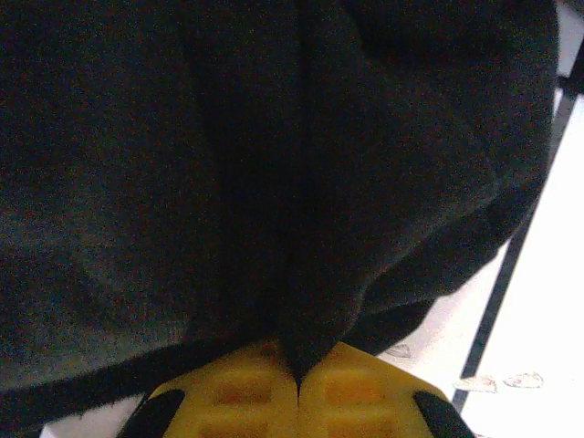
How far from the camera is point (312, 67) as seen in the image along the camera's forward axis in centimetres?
7.3

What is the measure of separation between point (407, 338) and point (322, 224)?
0.158 feet

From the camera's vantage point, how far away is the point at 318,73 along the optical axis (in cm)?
7.3

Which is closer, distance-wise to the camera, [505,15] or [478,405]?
[505,15]

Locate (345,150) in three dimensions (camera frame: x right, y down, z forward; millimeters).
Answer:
(11, -15, 74)

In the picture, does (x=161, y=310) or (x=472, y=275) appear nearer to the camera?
(x=161, y=310)

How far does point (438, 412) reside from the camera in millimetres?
58

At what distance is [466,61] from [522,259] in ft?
0.180

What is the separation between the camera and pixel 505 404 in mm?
101

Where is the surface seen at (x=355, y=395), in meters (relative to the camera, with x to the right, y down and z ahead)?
(0.013, 0.035, 0.072)

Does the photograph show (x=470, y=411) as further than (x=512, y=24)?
Yes

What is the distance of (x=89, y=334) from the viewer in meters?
0.068

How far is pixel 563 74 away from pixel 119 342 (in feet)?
0.401

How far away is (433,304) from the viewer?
100mm

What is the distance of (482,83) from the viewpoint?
0.077 metres

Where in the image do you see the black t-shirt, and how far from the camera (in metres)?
(274, 182), 0.078 metres

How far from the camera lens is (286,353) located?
0.254 feet

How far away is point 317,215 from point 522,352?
0.241 ft
